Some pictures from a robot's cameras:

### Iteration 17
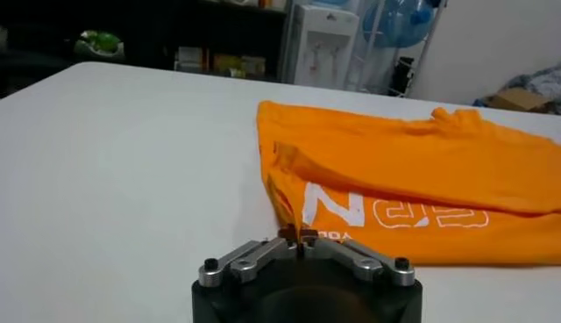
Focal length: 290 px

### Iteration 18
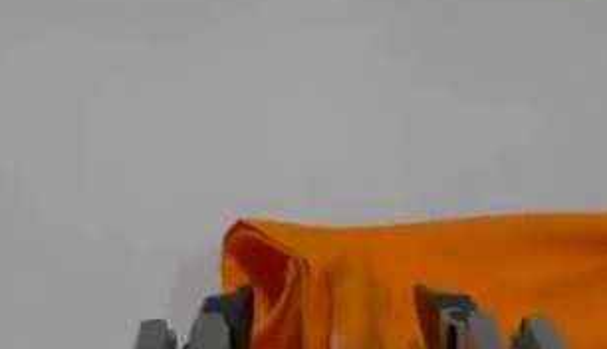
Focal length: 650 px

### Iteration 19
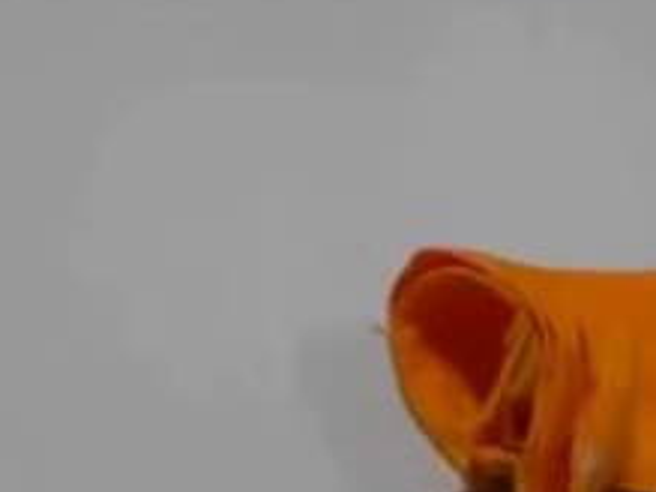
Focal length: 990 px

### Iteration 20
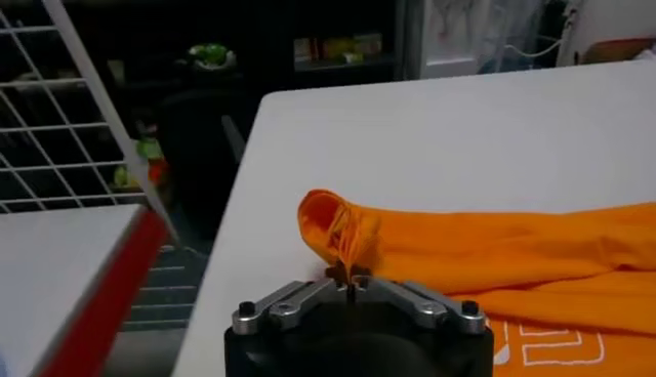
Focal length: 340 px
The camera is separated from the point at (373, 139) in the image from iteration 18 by 38 cm.
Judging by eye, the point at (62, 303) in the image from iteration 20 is 32 cm from the camera.
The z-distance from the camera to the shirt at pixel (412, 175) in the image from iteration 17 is 33 cm.
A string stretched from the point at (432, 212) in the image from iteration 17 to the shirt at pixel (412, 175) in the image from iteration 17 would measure 6 cm.
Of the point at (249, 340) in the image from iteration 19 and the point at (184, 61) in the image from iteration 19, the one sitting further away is the point at (184, 61) in the image from iteration 19.
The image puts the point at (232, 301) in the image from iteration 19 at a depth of 28 cm.
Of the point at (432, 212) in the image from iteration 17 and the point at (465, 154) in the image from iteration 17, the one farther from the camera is the point at (465, 154) in the image from iteration 17.
